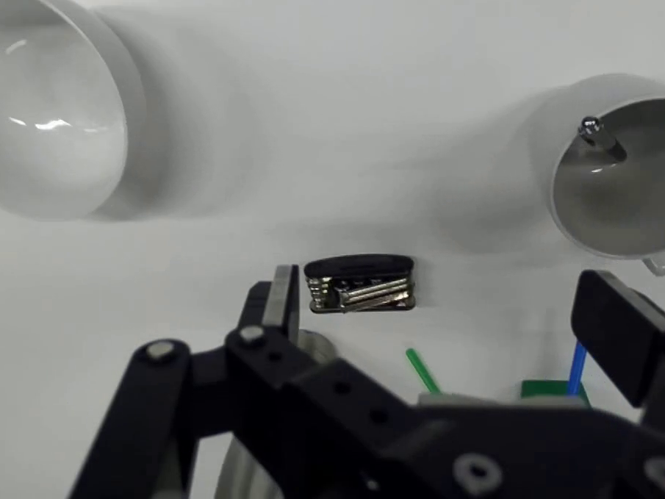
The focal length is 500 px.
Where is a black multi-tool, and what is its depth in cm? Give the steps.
Pixel: (360, 284)
Endpoints: (358, 254), (360, 311)
Size in pixels = √((360 - 358)² + (311 - 254)²) = 57 px
Real size ≈ 4.6 cm
Depth = focal length · real size / size in pixels = 500 · 4.6 / 57 = 40.4 cm
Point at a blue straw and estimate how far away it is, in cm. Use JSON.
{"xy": [577, 370], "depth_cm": 37.2}
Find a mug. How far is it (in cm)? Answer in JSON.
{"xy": [658, 191], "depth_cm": 30.7}
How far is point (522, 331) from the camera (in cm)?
43.3
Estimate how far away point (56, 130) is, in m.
0.385
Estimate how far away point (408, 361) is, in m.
0.467
